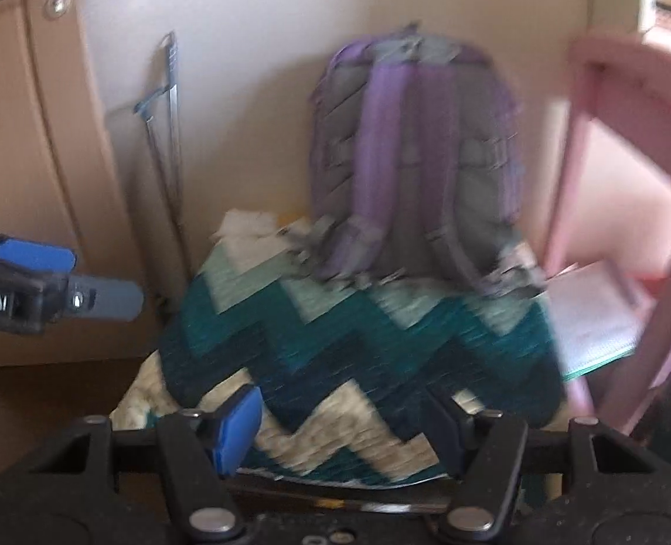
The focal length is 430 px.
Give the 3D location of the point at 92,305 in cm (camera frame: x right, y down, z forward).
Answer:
(-10.5, 1.3, 16.7)

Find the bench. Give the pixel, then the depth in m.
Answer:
(663,175), 0.437 m

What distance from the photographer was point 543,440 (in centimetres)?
8.2

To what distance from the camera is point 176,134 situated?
0.828 m

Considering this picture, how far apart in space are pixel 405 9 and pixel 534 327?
58.8 centimetres

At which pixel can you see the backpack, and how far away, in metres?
[411, 157], 0.670 metres

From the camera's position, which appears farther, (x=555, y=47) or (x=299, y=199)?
(x=299, y=199)

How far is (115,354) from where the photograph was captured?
1114mm

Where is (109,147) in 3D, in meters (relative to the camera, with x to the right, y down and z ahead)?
(-0.484, -0.272, 0.821)

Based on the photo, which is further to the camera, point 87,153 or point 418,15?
point 87,153

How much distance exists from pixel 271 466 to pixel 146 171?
712mm

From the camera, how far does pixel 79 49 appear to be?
673 millimetres

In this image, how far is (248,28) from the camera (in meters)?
0.732

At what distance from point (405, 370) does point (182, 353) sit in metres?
0.320

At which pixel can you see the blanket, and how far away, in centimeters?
(353, 339), 61.8 centimeters

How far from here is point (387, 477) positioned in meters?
0.576

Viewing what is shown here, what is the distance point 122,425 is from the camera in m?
0.562

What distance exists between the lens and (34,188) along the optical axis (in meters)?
0.821

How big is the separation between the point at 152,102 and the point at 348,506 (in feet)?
2.784

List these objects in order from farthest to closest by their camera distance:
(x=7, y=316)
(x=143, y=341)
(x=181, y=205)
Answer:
(x=143, y=341) → (x=181, y=205) → (x=7, y=316)
